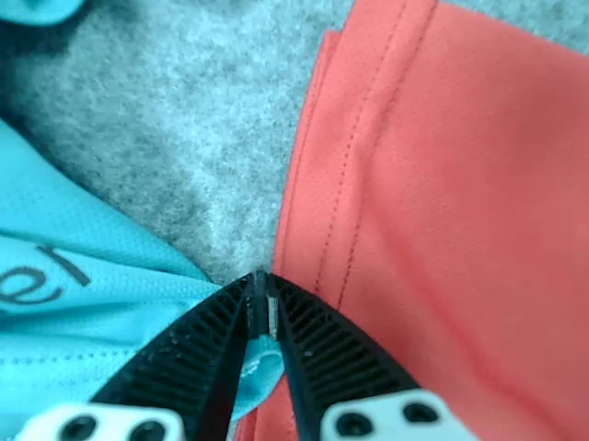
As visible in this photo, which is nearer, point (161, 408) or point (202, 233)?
point (161, 408)

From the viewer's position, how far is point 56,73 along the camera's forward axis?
0.11 m

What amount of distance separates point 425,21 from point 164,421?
108mm

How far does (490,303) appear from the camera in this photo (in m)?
0.12

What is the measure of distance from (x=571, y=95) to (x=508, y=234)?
4.0cm

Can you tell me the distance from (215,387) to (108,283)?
0.116 ft

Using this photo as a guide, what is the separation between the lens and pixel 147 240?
0.11 metres

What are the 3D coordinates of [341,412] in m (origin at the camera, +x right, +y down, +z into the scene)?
(0.010, 0.035, 0.074)

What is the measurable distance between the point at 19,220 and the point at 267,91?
0.07 m

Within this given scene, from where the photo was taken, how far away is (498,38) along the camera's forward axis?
10.8 centimetres

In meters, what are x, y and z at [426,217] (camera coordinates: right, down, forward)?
(0.040, 0.001, 0.117)

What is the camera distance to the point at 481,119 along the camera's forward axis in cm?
11.2

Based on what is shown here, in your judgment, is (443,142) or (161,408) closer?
(161,408)

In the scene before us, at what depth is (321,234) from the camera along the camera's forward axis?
0.12m

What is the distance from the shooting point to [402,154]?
0.374 feet

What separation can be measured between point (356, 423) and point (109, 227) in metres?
0.07

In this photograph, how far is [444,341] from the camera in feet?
0.41

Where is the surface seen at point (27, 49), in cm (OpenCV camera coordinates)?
(-6.7, -4.4, 11.0)

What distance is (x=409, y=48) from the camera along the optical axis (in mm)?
108

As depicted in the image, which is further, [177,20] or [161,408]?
[177,20]

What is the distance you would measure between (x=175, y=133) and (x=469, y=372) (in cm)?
11.2
